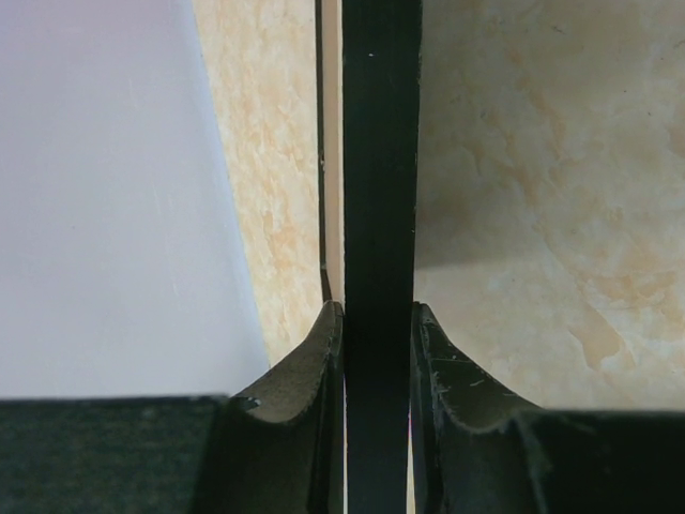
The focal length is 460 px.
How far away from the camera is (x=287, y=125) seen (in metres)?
0.506

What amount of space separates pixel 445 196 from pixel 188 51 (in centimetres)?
47.8

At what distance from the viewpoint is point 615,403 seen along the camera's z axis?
273mm

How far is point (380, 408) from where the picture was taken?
13.6 cm

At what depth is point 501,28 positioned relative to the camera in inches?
11.43

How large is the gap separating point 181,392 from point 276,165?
0.311 m

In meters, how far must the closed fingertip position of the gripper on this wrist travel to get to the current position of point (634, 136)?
0.193

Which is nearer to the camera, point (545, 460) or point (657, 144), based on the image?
point (545, 460)

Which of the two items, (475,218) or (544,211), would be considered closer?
(544,211)

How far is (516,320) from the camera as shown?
321mm

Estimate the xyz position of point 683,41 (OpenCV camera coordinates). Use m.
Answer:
(0.170, -0.108, 0.214)

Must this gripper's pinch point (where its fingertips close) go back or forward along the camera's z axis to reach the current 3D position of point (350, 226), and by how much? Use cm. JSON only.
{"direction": "back", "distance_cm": 2.3}

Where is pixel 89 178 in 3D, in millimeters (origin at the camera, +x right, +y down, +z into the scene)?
(-296, -92, 567)

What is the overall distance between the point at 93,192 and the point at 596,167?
1.771 ft

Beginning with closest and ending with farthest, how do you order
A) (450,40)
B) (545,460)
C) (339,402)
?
1. (545,460)
2. (339,402)
3. (450,40)

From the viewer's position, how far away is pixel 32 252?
0.529 metres

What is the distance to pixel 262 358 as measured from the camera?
674 mm

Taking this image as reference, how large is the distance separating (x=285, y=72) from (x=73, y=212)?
0.292 m

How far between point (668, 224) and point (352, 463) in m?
0.212

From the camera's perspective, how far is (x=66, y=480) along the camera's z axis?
3.2cm

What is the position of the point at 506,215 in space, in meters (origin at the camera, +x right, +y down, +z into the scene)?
(0.114, -0.029, 0.312)

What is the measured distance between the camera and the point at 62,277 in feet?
1.781

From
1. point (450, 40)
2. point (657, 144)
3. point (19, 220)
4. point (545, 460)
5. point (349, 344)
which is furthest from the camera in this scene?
point (19, 220)

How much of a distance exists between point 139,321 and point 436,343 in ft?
1.801

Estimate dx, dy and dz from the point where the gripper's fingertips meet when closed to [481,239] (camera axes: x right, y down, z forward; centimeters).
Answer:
(8.9, -3.2, 18.4)

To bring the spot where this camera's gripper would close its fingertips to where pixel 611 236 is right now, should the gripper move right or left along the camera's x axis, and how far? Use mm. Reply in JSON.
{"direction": "right", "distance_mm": 145}
